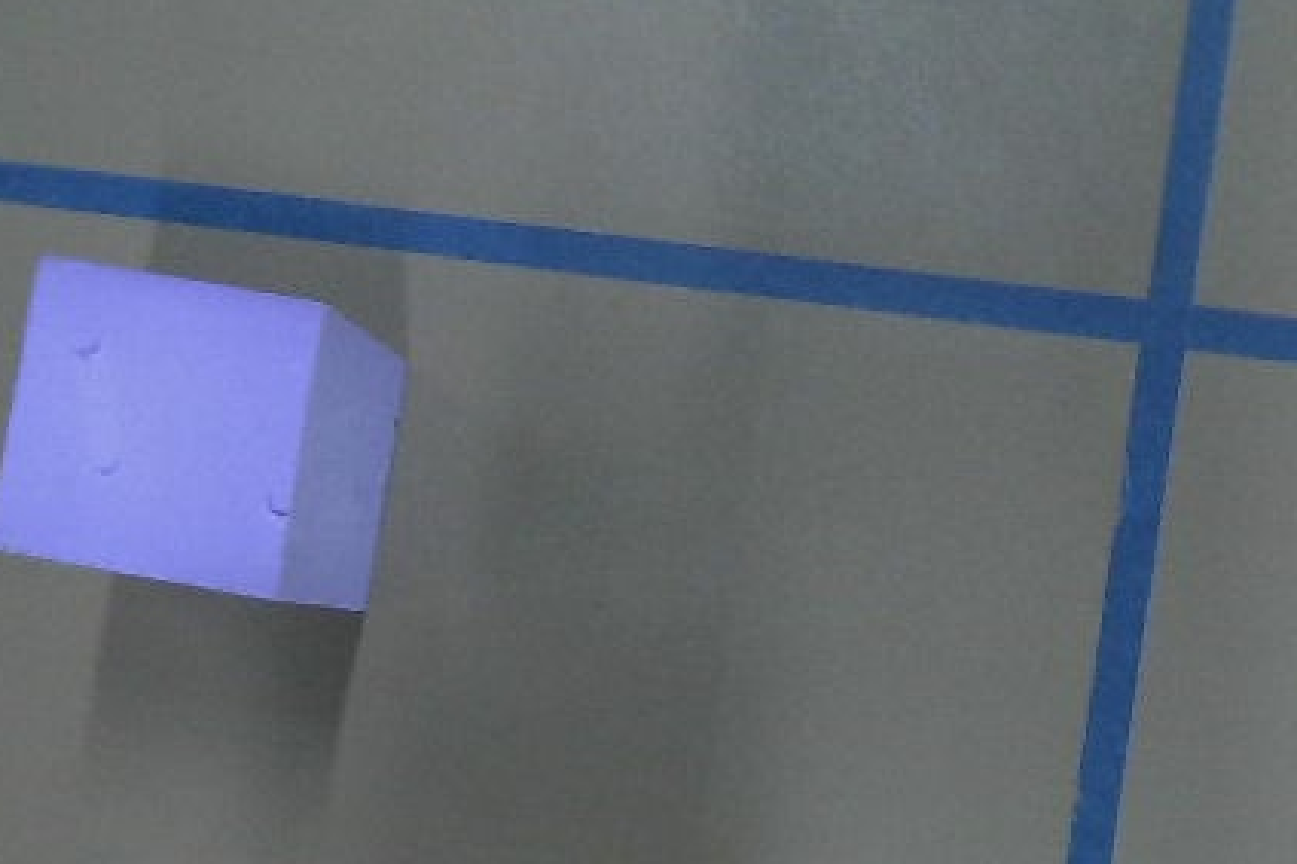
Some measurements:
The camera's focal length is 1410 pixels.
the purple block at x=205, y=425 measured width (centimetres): 8.3
